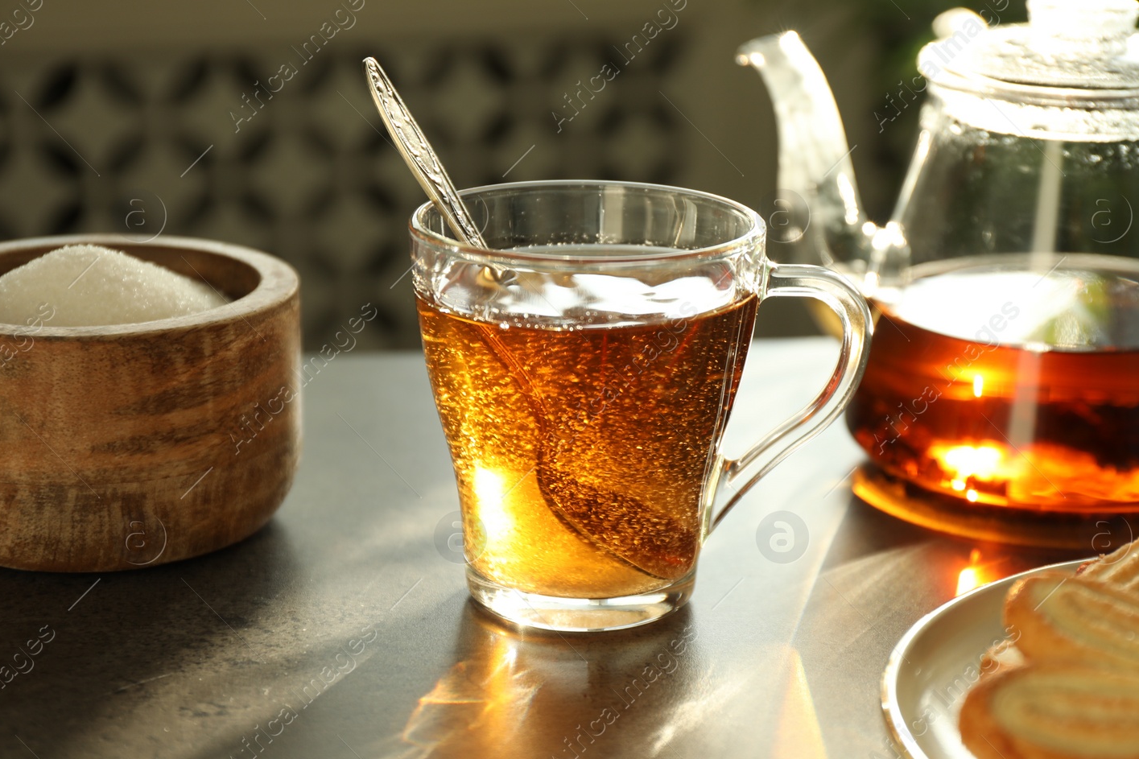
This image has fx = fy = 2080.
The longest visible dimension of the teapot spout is 72 mm.
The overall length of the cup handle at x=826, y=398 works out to 69 mm.
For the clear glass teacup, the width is 95 mm.
